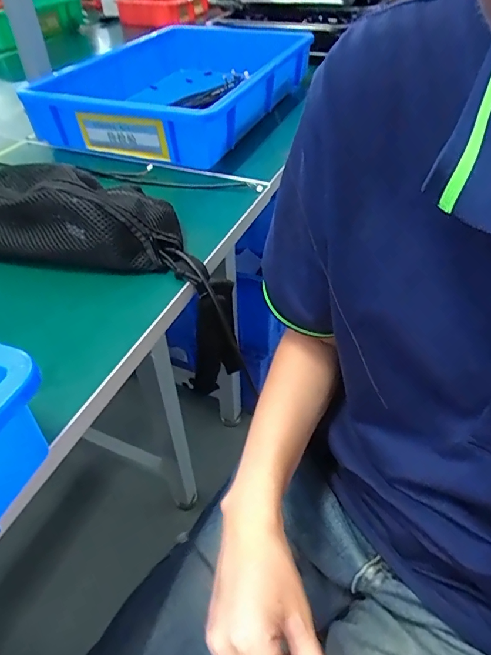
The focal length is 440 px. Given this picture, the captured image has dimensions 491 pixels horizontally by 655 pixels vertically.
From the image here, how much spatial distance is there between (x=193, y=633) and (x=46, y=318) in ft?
1.018

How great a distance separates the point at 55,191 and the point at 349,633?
0.463 meters

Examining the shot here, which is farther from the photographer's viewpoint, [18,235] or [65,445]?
[18,235]

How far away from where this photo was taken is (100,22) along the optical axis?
3.747ft

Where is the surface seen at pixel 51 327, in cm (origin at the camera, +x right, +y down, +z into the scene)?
(-16.7, 0.0, 37.6)

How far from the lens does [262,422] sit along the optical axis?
366 mm

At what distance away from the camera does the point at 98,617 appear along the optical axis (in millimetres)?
904

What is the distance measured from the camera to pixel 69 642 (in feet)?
2.836

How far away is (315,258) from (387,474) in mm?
180

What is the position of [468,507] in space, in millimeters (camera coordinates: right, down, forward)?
(162, 131, 317)

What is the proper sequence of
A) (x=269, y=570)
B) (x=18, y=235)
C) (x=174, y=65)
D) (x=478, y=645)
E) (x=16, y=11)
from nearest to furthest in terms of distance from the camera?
(x=269, y=570) < (x=478, y=645) < (x=18, y=235) < (x=16, y=11) < (x=174, y=65)

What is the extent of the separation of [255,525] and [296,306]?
0.166 metres

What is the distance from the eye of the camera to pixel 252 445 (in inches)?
13.90

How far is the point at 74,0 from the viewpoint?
3.709ft

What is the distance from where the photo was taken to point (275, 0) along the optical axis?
895mm

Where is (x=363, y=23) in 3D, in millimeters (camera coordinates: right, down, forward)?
(64, -165, 237)

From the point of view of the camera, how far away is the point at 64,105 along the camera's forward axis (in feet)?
1.810

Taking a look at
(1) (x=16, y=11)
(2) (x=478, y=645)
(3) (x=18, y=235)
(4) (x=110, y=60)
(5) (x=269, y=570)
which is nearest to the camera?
(5) (x=269, y=570)

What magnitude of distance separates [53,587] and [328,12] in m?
1.280

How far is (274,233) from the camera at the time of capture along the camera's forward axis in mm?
358

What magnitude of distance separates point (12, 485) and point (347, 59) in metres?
0.308

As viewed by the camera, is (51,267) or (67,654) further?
(67,654)

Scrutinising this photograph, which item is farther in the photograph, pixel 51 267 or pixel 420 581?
pixel 51 267
